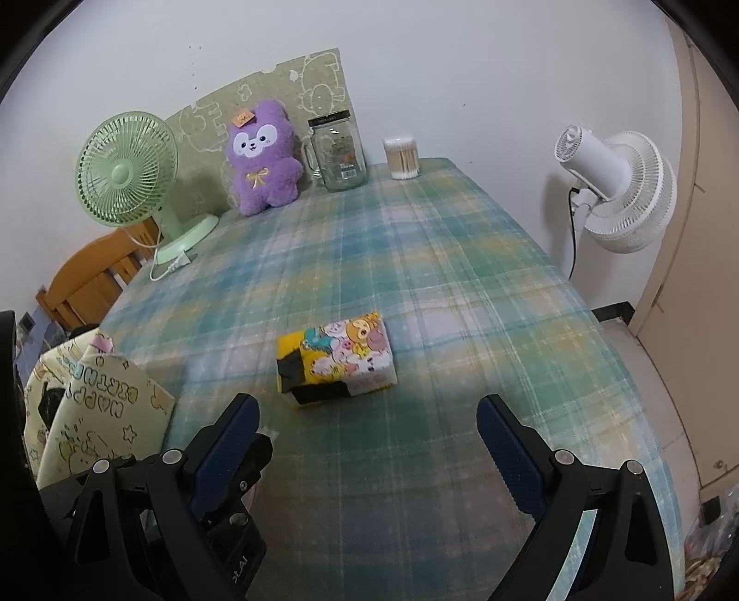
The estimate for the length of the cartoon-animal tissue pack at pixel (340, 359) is 7.3 centimetres.
